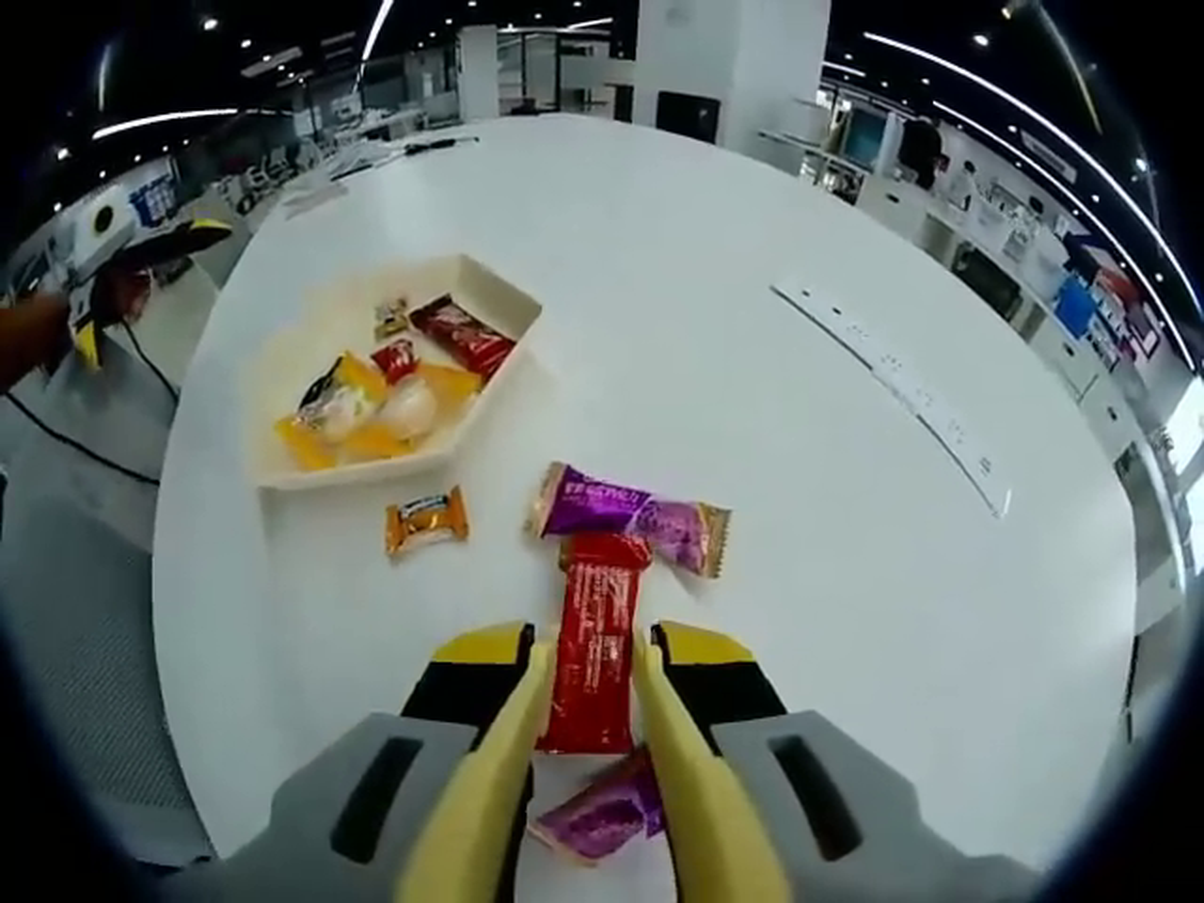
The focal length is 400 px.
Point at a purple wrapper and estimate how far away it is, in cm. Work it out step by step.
Pixel: (687, 531)
Endpoints: (540, 497), (724, 543)
Apparent span = √((724 − 540)² + (543 − 497)²) = 190 px
Physical span ≈ 8.6 cm
Depth = focal length × physical span / apparent span = 400 × 8.6 / 190 = 18.1 cm
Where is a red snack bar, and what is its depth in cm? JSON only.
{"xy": [604, 565], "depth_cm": 14.3}
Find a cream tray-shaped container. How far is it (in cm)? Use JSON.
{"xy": [335, 324], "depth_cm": 25.9}
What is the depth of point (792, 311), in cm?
30.7
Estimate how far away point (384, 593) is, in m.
0.158
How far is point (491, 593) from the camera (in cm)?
16.3
